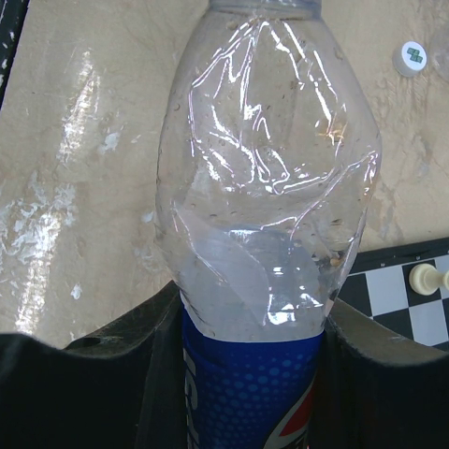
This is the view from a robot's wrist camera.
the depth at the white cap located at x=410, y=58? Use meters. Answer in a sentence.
From the lens, the white cap located at x=410, y=58 is about 0.34 m away.
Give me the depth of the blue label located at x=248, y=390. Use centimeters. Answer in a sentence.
From where the picture was taken, the blue label located at x=248, y=390 is about 9 cm away.
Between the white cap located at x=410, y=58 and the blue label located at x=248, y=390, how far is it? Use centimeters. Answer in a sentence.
Measured in 3D, the distance from the blue label located at x=248, y=390 to the white cap located at x=410, y=58 is 35 cm.
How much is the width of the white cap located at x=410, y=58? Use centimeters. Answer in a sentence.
For the white cap located at x=410, y=58, the width is 3 cm.
